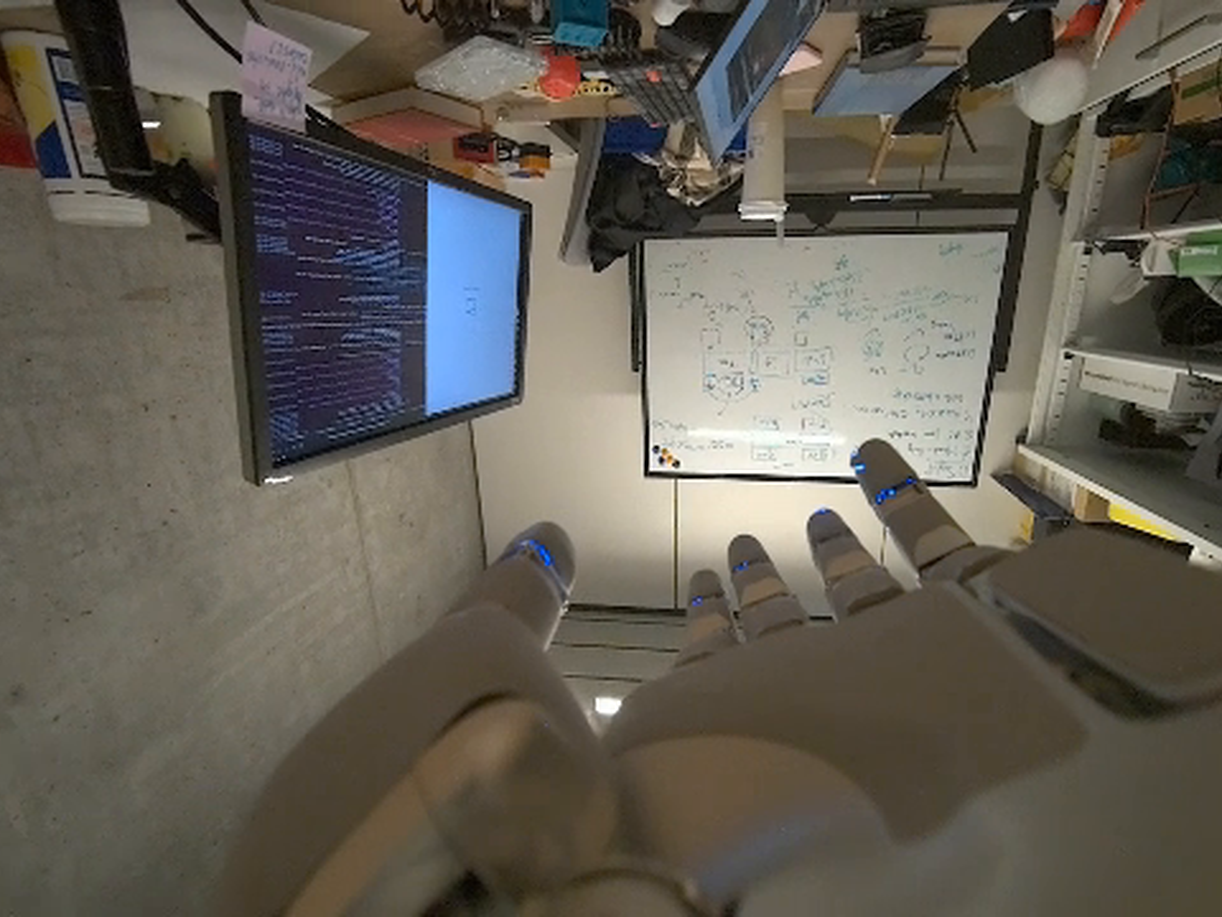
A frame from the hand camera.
Operator: If the camera stays put, does the monitor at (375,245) need to go right or left to end up horizontally centred? Answer in JSON.
Robot: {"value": "right"}
Operator: in the image, relative to the whiteboard at (821,332), is the monitor left or right? Answer in JSON.
Robot: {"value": "left"}
Operator: Is the whiteboard at (821,332) farther from the camera or closer to it than the monitor? Answer in JSON.
Robot: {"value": "farther"}
